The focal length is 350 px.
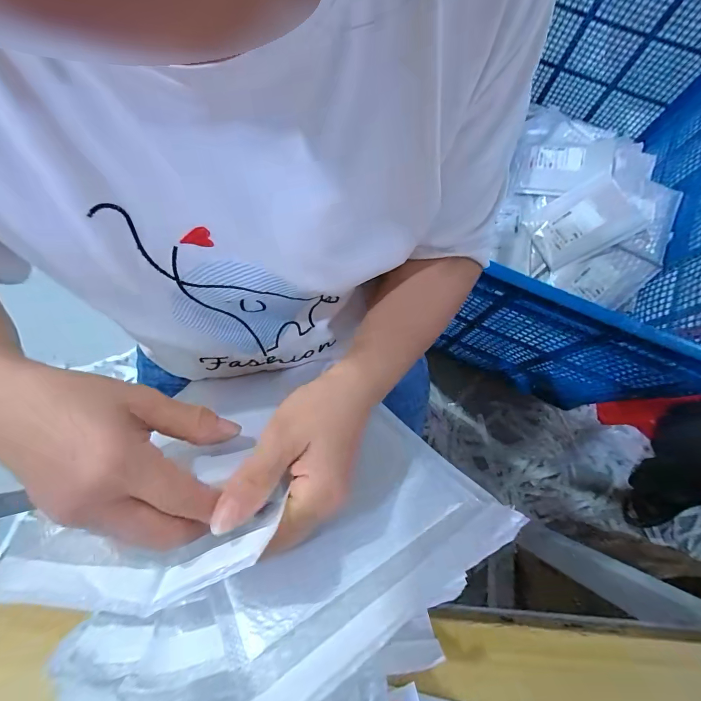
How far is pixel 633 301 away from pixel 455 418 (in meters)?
0.53

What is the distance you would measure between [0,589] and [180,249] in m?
0.21

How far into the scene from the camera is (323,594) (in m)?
0.20

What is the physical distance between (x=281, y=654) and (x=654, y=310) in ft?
3.28

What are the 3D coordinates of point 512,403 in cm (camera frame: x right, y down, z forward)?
(48.2, 15.7, 104.1)

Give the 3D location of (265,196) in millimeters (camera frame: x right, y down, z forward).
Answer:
(-51, -92, 210)

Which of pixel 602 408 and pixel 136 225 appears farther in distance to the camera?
pixel 602 408

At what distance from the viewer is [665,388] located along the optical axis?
2.106 ft

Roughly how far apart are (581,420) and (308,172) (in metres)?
1.10

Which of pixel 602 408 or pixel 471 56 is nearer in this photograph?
pixel 471 56

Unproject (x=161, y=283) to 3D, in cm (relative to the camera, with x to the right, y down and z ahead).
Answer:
(-13.0, -4.6, 24.1)

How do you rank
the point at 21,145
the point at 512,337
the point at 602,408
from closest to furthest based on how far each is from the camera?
the point at 21,145 → the point at 512,337 → the point at 602,408

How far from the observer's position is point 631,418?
979mm

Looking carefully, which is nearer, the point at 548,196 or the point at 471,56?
the point at 471,56

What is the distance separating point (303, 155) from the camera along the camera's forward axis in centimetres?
19.7

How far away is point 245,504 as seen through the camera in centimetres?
19.0

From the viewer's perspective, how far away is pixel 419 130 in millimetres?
198

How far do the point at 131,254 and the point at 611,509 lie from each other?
122.8 centimetres

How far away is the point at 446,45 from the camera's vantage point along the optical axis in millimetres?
179

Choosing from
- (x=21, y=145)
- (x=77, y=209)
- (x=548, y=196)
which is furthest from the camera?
(x=548, y=196)

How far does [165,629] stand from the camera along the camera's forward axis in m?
0.20

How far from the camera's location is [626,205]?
83.3 cm

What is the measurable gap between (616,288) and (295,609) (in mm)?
956
